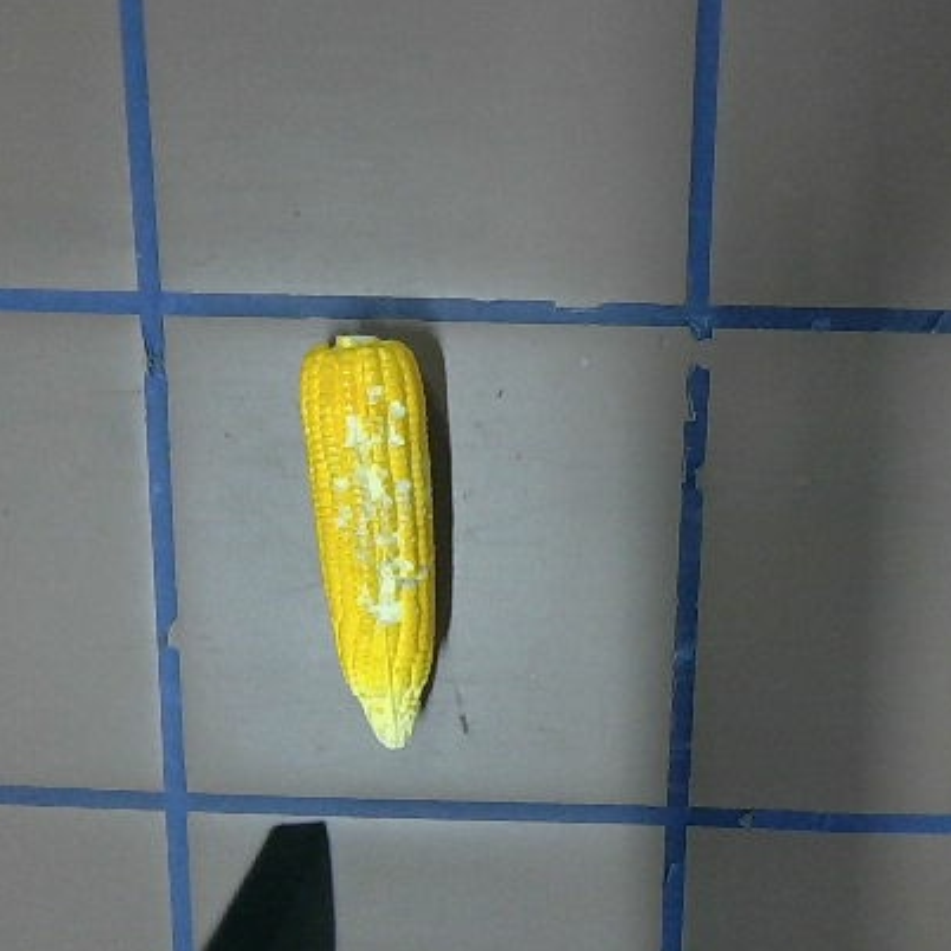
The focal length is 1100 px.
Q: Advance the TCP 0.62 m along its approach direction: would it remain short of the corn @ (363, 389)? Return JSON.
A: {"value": false}
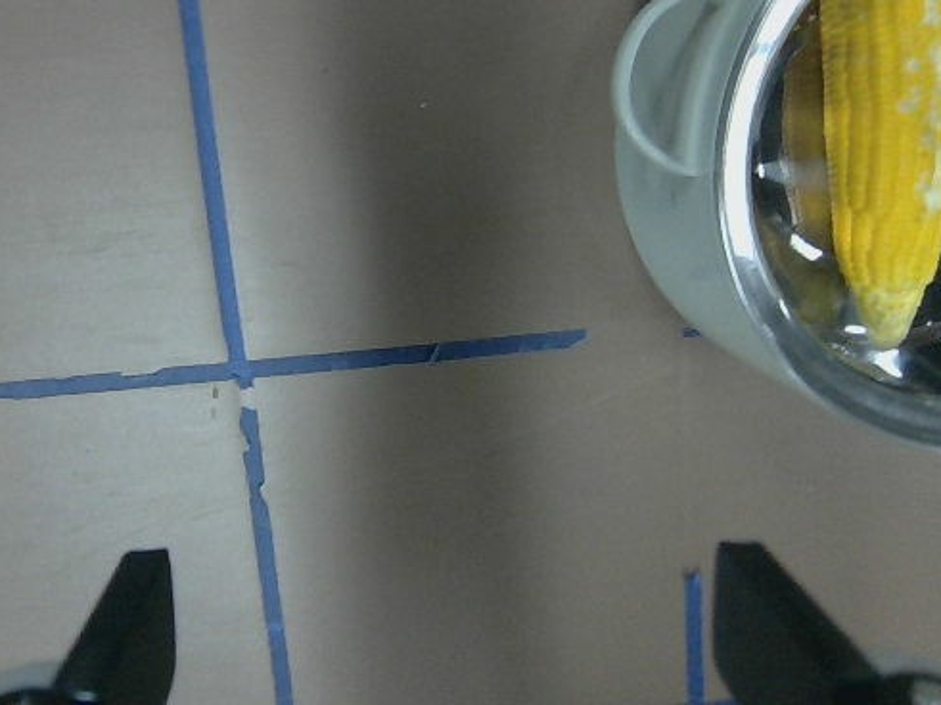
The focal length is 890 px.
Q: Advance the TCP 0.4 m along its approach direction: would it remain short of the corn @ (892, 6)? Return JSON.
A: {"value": false}
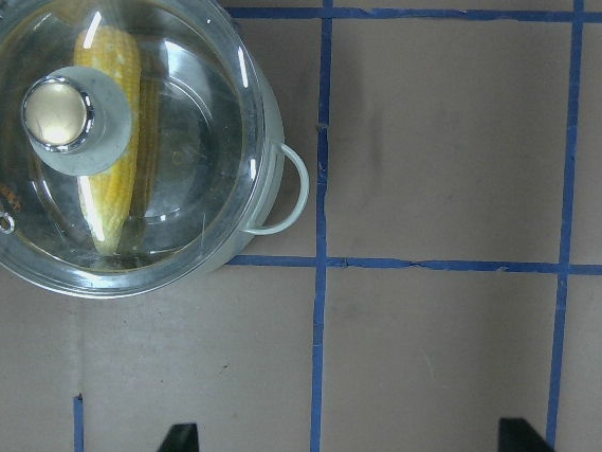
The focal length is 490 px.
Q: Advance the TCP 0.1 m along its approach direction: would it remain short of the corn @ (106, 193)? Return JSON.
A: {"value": true}
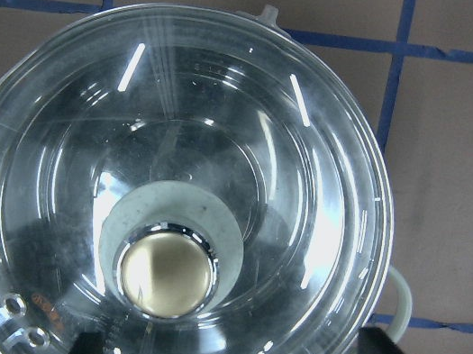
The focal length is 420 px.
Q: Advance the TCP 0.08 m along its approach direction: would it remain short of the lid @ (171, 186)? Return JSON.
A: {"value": false}
